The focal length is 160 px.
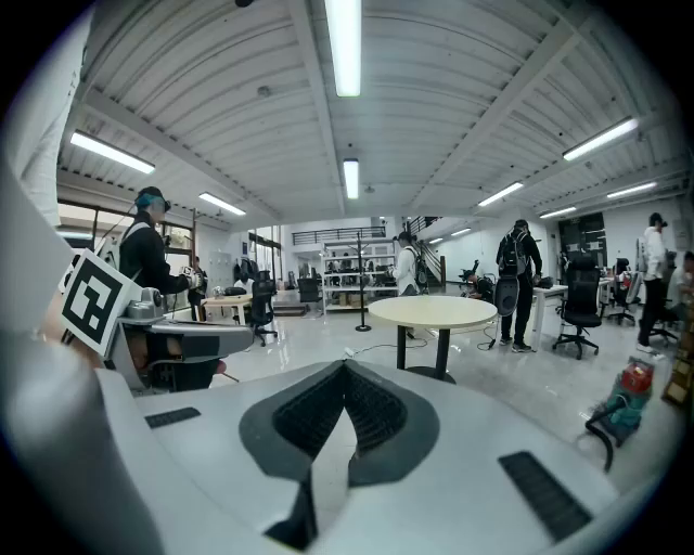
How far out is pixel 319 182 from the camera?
9.564ft

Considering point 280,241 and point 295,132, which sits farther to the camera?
point 280,241

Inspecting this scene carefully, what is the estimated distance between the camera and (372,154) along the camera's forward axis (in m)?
2.18

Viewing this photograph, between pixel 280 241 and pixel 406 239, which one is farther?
pixel 280 241

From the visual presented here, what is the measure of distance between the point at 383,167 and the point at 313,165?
1.20m

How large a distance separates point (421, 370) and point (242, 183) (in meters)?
4.03

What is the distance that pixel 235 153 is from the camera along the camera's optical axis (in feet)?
5.82

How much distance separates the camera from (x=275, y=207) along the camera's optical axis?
3.78m

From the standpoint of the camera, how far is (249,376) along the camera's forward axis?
140.5cm

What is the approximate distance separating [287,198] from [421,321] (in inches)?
148.84

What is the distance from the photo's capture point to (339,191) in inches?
117.79

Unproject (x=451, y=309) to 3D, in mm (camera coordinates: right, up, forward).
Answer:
(731, -198, 1013)

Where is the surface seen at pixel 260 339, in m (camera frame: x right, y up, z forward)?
(-1.366, -0.946, 2.376)

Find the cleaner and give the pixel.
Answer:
(627, 400)

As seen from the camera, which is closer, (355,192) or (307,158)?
(307,158)

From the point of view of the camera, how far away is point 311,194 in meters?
3.35

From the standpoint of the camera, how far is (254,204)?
314.2cm

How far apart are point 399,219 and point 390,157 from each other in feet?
7.03
